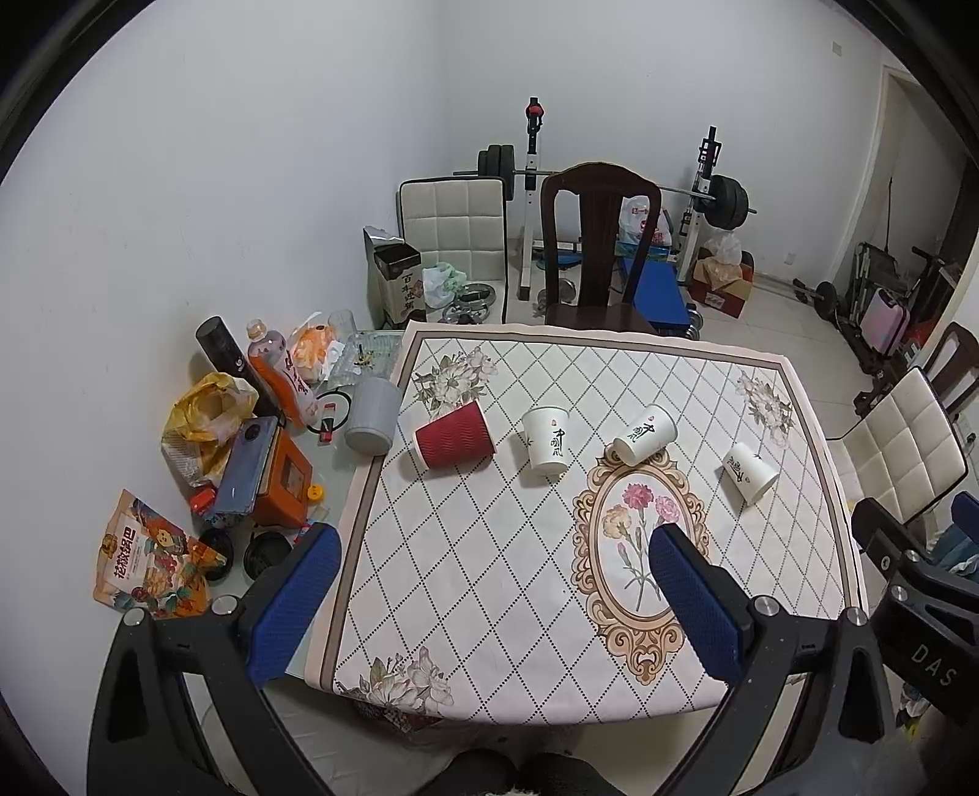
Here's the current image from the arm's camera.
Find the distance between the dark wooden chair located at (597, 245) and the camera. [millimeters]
1181 mm
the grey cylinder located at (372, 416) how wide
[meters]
0.077 m
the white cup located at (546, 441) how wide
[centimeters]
5.4 cm
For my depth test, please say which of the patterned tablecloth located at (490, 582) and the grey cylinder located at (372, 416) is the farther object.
the grey cylinder
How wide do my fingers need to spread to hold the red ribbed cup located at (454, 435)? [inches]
4.0 in
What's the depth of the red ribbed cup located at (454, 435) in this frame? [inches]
21.0 in
